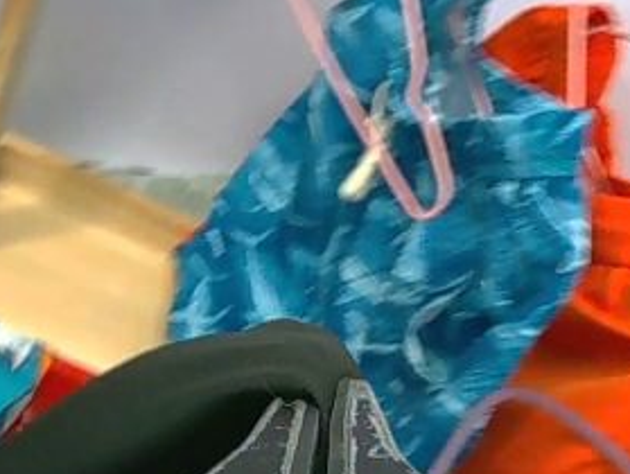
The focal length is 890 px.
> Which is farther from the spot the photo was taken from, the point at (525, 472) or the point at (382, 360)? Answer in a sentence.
For the point at (525, 472) versus the point at (382, 360), the deeper object is the point at (382, 360).
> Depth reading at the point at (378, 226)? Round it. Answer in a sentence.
The estimated depth of the point at (378, 226) from the camera is 28 inches.
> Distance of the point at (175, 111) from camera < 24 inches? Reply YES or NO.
NO
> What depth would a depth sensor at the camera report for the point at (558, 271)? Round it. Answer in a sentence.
The point at (558, 271) sits 20 inches from the camera.
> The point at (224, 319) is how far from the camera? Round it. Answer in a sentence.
From the lens, the point at (224, 319) is about 32 inches away.
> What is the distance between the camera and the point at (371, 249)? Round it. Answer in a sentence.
As far as I can tell, the point at (371, 249) is 29 inches from the camera.
